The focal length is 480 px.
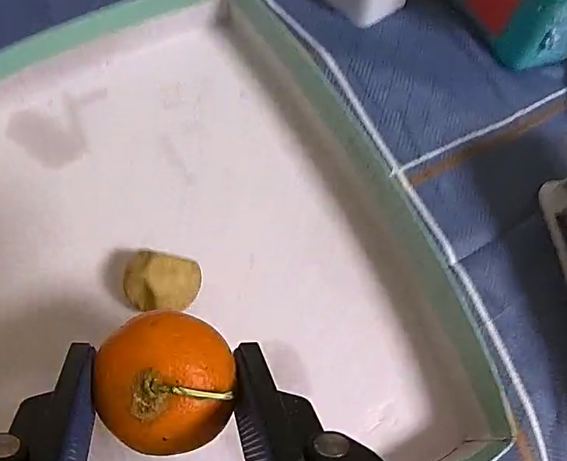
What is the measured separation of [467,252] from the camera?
0.200 meters

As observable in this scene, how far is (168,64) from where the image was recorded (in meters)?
0.216

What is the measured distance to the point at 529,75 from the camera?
0.254m

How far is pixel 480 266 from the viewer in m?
0.198

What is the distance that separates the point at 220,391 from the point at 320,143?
0.411 feet

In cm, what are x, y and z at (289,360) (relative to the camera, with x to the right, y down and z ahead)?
(0.3, 4.7, 17.0)

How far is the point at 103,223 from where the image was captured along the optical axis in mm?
180

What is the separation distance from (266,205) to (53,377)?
4.20 inches

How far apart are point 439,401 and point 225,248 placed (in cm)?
10.4

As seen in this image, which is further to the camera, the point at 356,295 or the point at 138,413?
the point at 356,295

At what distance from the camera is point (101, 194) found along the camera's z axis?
0.186m

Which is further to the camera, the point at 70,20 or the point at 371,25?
the point at 371,25

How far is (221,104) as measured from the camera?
209 mm

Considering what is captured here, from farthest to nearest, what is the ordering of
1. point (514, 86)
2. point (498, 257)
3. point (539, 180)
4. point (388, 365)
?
point (514, 86), point (539, 180), point (498, 257), point (388, 365)

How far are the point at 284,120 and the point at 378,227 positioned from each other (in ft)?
0.210

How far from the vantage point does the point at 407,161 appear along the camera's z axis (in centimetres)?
21.4

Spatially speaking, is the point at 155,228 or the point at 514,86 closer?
the point at 155,228

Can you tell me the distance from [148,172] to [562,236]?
0.201 meters

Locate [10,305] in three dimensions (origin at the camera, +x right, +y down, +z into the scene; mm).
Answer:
(-105, 30, 162)

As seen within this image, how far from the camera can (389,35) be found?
25.0 cm

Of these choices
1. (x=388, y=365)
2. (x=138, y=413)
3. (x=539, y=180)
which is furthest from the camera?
(x=539, y=180)

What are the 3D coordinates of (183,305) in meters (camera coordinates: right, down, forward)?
(-0.034, 0.026, 0.159)

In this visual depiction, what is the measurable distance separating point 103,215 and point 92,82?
0.073 meters
